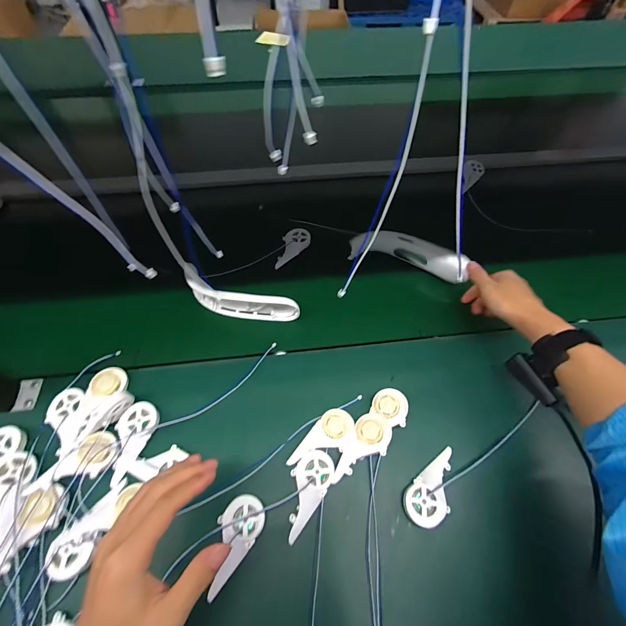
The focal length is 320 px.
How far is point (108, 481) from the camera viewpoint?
1.207 ft

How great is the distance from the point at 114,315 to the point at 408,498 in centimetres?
63.8

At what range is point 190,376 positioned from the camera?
448 millimetres

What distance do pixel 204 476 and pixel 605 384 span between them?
38.8cm

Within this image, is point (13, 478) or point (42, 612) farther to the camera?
point (13, 478)

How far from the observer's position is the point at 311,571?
0.334m

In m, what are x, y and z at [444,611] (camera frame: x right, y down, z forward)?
(0.134, 0.305, 0.322)

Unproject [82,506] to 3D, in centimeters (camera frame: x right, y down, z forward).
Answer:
(-25.3, 21.3, 34.7)

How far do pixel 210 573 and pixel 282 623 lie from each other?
157mm

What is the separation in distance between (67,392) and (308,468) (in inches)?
12.98

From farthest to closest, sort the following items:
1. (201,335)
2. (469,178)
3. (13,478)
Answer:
(201,335)
(469,178)
(13,478)

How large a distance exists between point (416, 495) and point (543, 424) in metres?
0.204

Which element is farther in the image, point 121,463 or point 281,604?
point 121,463

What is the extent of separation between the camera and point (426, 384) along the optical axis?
17.69 inches

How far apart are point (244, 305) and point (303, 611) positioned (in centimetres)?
37.3

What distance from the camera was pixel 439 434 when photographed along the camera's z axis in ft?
1.340

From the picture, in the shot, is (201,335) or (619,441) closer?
(619,441)

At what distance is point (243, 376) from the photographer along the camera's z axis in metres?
0.448

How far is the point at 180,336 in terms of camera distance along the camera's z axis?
2.559 ft

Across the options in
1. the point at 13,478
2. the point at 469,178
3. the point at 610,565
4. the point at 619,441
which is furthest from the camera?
the point at 469,178

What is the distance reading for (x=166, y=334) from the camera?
0.757 meters

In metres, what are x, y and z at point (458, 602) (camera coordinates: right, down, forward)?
(0.151, 0.300, 0.327)

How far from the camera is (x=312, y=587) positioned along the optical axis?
0.327 m
